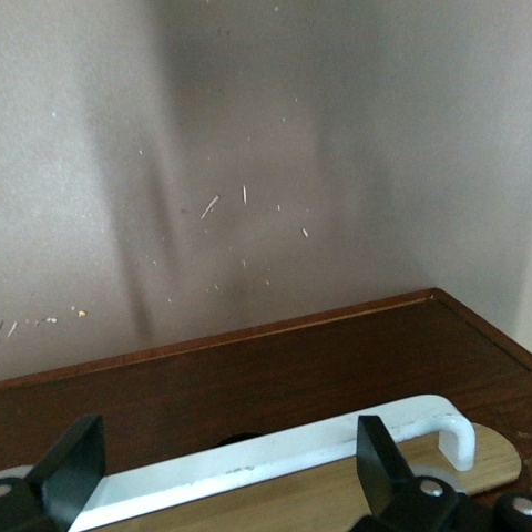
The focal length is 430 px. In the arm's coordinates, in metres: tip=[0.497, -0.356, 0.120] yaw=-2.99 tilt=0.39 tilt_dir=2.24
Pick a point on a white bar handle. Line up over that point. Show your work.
White bar handle: at (275, 460)
Where the gripper would land: (229, 433)
Gap right in the image ≈ 0.014 m
Gap up in the image ≈ 0.000 m
Image right, in the arm's axes = (cos(yaw), sin(yaw)) = (cos(-2.99), sin(-2.99)) = (-0.989, -0.151)
Image up, in the arm's axes = (-sin(yaw), cos(yaw)) = (0.151, -0.989)
Move = gap right · image right + gap up · image up = 0.014 · (-0.989, -0.151) + 0.000 · (0.151, -0.989) = (-0.014, -0.002) m
Goal = tip + move = (0.497, -0.356) + (-0.014, -0.002) = (0.483, -0.358) m
Length of the move = √((-0.014)² + (-0.002)²) = 0.014 m
Already lined up (within 0.02 m)? 0.014 < 0.02, so yes
